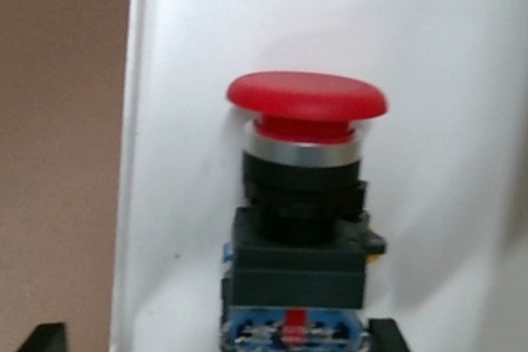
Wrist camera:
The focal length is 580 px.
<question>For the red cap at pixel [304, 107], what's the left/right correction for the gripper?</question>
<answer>Right: 0.027 m.</answer>
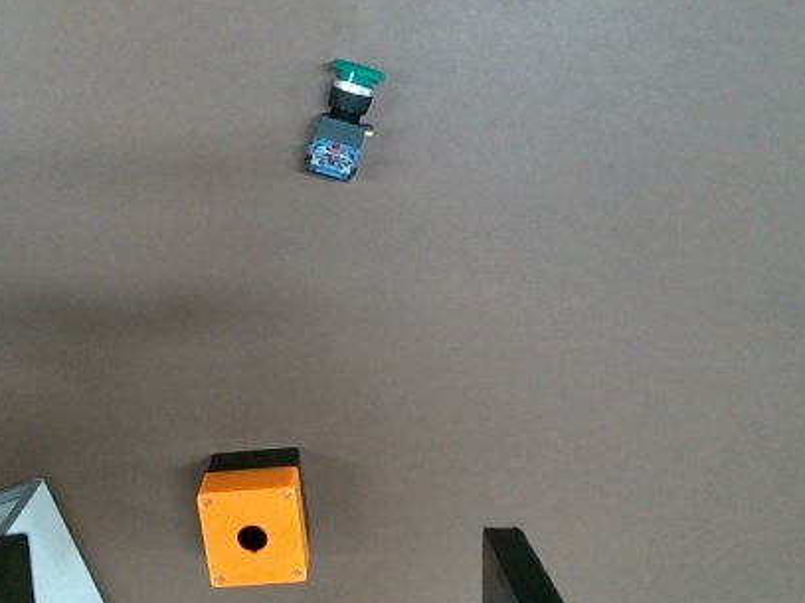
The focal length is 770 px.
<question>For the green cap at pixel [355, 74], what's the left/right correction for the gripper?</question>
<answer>Right: 0.045 m.</answer>
